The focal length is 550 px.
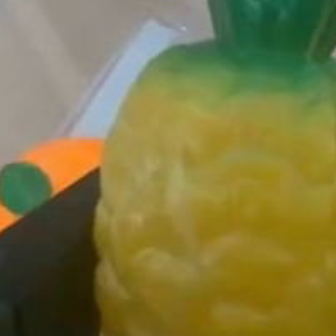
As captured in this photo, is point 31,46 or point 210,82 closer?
point 210,82

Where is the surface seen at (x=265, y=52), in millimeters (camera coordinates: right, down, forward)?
(14, -17, 77)

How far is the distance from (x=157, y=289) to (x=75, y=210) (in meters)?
0.02

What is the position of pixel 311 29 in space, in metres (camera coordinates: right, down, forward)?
(0.021, -0.020, 0.077)

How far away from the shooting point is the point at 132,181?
0.08 metres

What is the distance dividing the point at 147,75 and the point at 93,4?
0.450ft

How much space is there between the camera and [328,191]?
71 mm

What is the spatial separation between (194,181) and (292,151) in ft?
0.04

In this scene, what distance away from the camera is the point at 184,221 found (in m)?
0.07

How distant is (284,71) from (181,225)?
25 millimetres

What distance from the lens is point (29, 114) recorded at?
195mm

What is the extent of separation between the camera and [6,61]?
201mm

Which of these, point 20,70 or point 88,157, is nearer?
point 88,157

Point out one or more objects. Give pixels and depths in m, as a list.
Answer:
- yellow toy pineapple (253, 235): 0.070 m

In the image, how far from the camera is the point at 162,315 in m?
0.07

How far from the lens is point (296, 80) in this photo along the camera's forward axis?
0.243 feet

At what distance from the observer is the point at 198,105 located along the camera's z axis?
0.238 ft

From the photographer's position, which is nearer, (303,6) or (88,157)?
(303,6)
